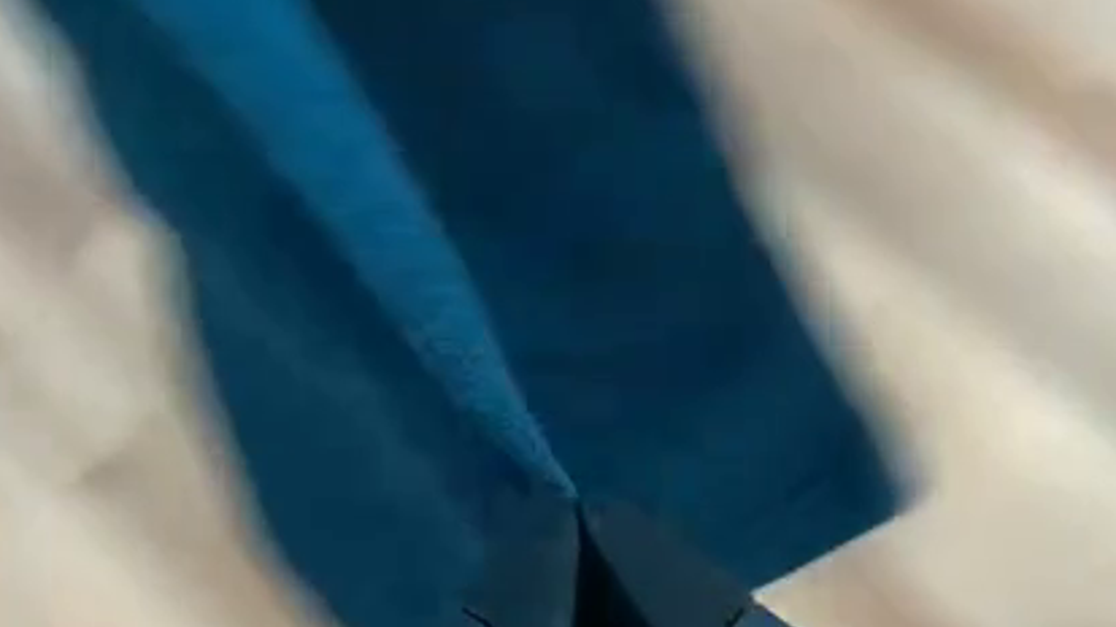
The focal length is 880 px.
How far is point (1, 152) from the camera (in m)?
0.305
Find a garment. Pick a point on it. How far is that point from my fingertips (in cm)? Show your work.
Where the fingertips would meet: at (579, 531), depth: about 10.9 cm
Garment: at (403, 117), depth: about 25.6 cm
Forward = object depth - fingertip depth = 25.6 - 10.9 = 14.7 cm
Right of the fingertips: about -3.7 cm
Down from the fingertips: about -9.6 cm
Distance = sqrt(forward^2 + right^2 + down^2) = sqrt(14.7^2 + (-3.7)^2 + (-9.6)^2) = 17.9 cm
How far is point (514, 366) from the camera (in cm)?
24.9
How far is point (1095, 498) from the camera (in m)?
0.212
